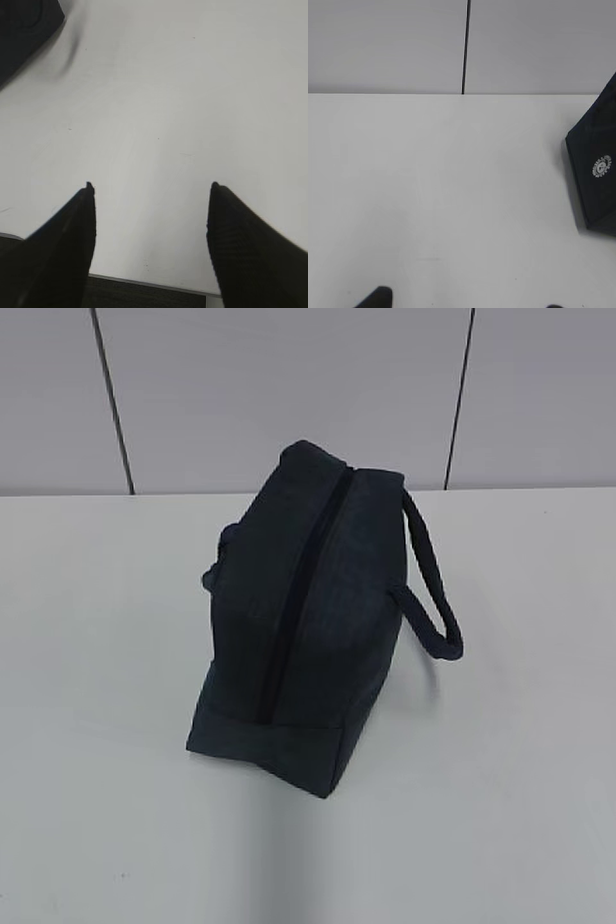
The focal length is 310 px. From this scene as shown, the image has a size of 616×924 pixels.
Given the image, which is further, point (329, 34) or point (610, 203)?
point (329, 34)

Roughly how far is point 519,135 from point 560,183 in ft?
0.376

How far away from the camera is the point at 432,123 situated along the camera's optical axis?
1.867 ft

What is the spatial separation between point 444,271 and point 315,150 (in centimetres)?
29.6

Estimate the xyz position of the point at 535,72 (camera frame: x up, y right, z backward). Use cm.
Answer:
(17.6, 15.8, -67.8)

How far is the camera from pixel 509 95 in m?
0.651

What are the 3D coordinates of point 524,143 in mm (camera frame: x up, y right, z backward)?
(17, 106, -535)

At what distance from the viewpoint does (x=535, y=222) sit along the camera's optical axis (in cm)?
43.0

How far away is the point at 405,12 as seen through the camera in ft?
1.871

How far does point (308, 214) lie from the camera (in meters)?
0.432

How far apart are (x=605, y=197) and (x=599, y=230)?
0.154ft

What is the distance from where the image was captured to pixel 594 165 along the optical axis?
42.4 cm

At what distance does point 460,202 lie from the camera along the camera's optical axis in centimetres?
45.1

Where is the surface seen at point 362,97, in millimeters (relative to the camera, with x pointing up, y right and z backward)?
(113, -198, -621)

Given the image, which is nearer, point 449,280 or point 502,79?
point 449,280

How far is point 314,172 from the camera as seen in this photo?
48.3 cm

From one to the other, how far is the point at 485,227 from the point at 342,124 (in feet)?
1.050

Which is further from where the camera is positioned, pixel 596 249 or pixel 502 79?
pixel 502 79

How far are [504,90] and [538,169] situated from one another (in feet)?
0.864

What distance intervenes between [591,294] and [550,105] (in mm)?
347

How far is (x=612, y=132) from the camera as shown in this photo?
15.96 inches
